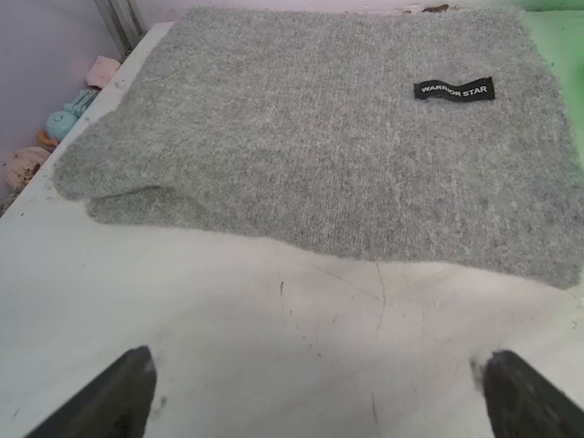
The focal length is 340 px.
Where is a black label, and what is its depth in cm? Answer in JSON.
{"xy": [476, 90], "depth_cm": 21.7}
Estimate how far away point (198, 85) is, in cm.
23.6
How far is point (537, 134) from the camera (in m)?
0.192
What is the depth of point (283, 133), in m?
0.202
